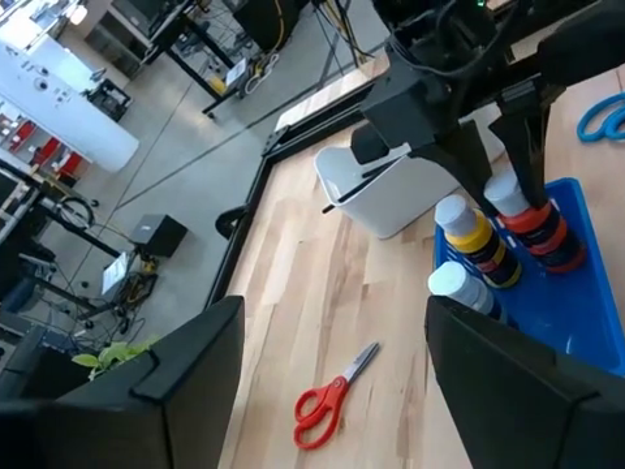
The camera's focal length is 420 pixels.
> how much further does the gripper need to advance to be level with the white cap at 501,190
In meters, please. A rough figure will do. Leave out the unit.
0.19
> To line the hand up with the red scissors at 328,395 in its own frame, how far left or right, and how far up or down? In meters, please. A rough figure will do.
right 0.02 / down 0.23
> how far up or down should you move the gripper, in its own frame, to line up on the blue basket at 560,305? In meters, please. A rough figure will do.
down 0.10
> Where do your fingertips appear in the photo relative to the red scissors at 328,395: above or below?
above
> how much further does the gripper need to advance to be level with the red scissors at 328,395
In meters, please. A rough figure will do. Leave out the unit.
0.24
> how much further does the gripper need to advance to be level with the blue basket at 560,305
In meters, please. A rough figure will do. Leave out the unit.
0.19
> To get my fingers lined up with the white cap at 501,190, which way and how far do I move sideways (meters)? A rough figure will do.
right 0.13
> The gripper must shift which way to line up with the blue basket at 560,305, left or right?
right
